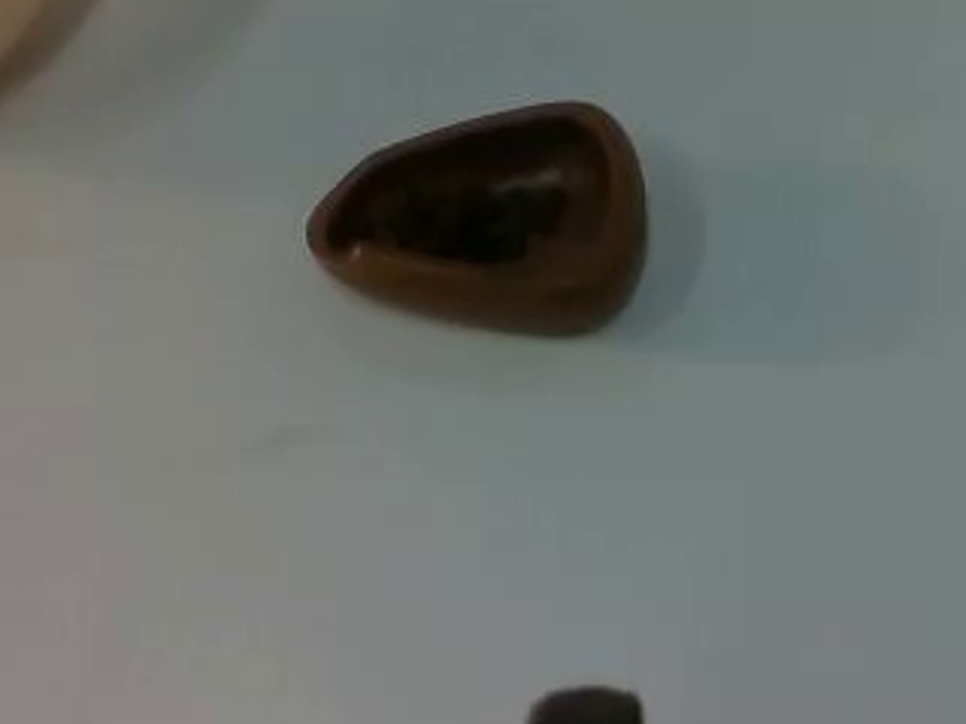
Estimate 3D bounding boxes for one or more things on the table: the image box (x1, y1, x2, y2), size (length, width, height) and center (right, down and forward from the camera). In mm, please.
brown wooden bowl: [306, 103, 645, 333]; [92, 58, 36]; [3, -38, 518] mm

